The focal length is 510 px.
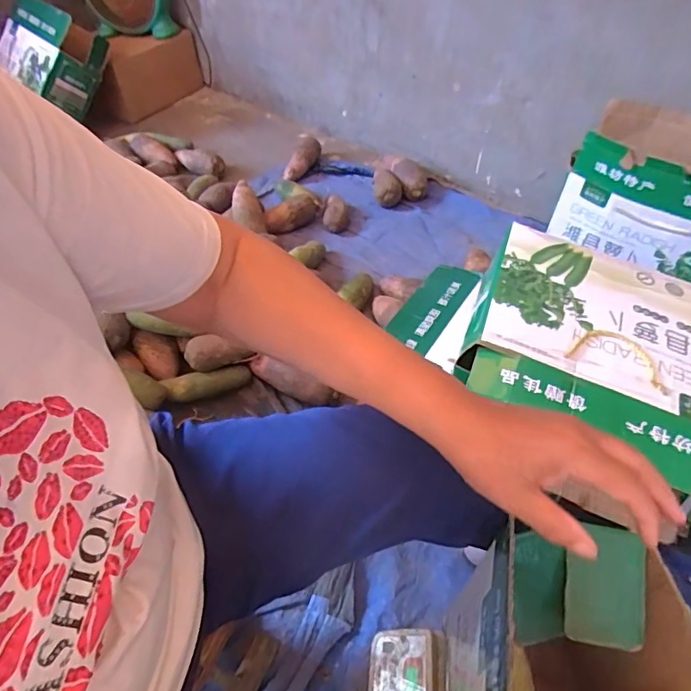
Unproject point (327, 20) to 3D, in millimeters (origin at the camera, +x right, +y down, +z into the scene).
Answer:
(-50, -884, 1382)

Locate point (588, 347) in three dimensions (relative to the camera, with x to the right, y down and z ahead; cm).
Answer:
(32.0, 0.3, 66.7)

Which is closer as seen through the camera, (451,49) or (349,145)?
(451,49)

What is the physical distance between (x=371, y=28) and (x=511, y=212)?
59.6 centimetres

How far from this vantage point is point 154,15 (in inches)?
62.17

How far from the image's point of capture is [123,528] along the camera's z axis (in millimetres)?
291

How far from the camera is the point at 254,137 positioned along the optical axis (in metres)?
1.699

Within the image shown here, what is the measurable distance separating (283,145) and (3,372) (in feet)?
5.268

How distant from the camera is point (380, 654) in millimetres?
663

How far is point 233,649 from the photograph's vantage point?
2.285 feet

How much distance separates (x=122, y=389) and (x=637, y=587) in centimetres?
42.7

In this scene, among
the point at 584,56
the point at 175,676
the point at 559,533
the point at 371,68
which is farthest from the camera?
the point at 371,68

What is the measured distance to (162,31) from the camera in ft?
5.303

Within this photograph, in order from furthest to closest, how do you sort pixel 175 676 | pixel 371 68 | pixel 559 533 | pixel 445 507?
1. pixel 371 68
2. pixel 445 507
3. pixel 175 676
4. pixel 559 533

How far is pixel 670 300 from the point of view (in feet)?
2.404

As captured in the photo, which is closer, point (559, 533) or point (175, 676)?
point (559, 533)

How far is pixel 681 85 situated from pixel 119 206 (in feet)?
3.741

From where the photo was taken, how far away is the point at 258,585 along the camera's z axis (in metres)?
0.441

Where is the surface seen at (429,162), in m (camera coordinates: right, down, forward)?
(0.241, -0.525, 1.452)

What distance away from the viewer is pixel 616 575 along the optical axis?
1.380 ft

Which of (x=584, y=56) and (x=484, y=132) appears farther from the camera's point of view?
(x=484, y=132)

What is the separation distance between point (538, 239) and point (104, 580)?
2.354 feet

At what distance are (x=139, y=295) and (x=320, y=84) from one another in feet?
4.663
